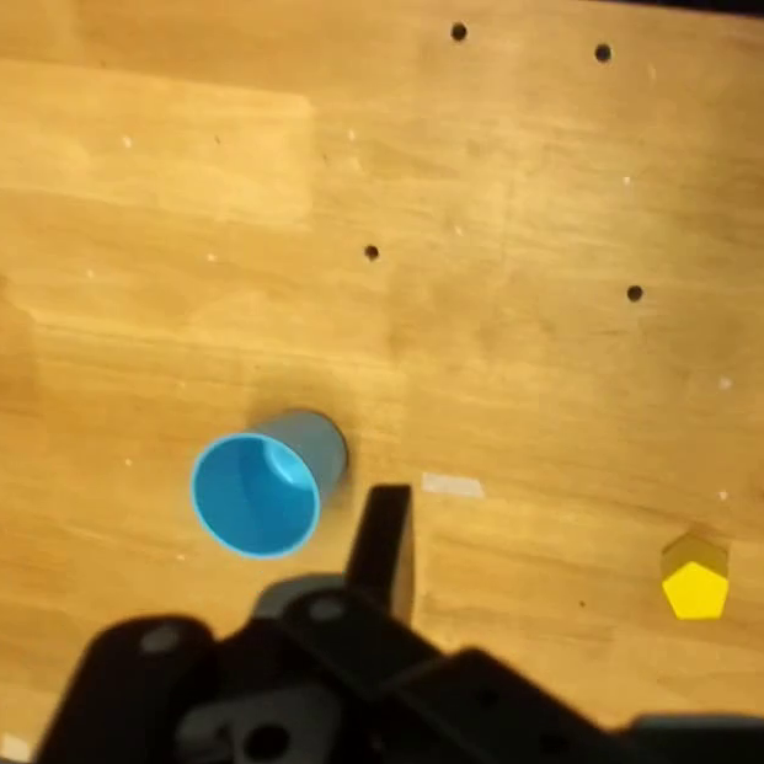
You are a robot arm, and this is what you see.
Question: Is the breadth of the yellow cube @ (693,557) smaller than 2 cm?
Answer: No

Question: need width of the cup @ (267,471)
Measure in centimetres. Leave out the unit.
Answer: 9.4

Question: Depth of the cup @ (267,471) from the viewer (centimetres)? Leave out the unit.
Answer: 58.5

Question: Range to the yellow cube @ (693,557) (centimetres)? Leave out the unit.
Answer: 54.4

